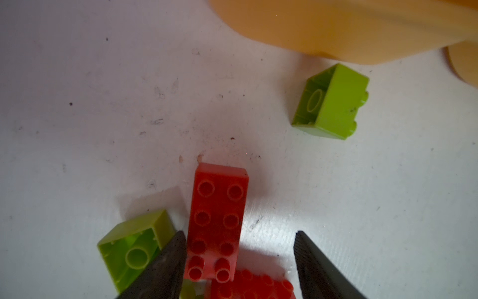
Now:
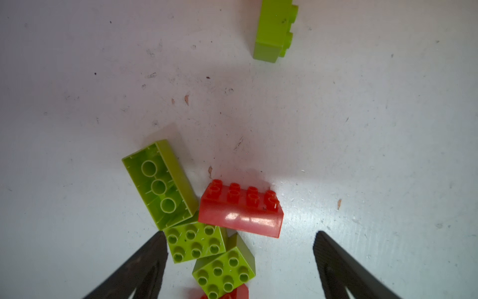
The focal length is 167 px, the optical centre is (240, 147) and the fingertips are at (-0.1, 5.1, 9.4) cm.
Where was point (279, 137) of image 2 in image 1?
[304, 219]
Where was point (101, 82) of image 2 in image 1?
[79, 118]
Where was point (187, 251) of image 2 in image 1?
out of view
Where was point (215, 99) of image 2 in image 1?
[237, 165]
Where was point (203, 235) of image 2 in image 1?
out of view
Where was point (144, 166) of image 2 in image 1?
[130, 254]
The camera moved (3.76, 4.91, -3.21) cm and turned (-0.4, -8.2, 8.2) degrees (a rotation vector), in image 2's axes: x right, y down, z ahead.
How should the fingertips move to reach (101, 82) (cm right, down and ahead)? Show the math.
Same point in image 1: (79, 118)
Lens distortion: small
Corrected for the turn = (79, 118) rotated by (0.4, 8.2, -8.2) degrees = (117, 139)
Shift in y = 139 - 82 = 57 px
Pixels from centre = 139 - 147 = -8 px
Depth = (focal length × move down - pixels from centre × move ahead) / shift = (167 × 4.91 - (-8) × (-3.21)) / 57 = (819.97 - 25.68) / 57 = 794.29 / 57 = 13.9 cm
Right of the camera ≈ -11.5 cm
Down from the camera ≈ -5.0 cm
Offset = (right, down, depth) - fingertips = (-11.5, -5.0, 13.9) - (-0.1, 5.1, 9.4) = (-11.4, -10.1, 4.5) cm
If I closed now, would that point be between the fingertips? no
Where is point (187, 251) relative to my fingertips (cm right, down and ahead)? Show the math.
Same point in image 1: out of view, so can't triangulate
Estimated depth ≈ 14.4 cm
Right of the camera ≈ -4.6 cm
Down from the camera ≈ 8.4 cm
Offset = (right, down, depth) - fingertips = (-4.6, 8.4, 14.4) - (-0.1, 5.1, 9.4) = (-4.5, 3.3, 5.0) cm
If I closed now, would that point be between the fingertips? no
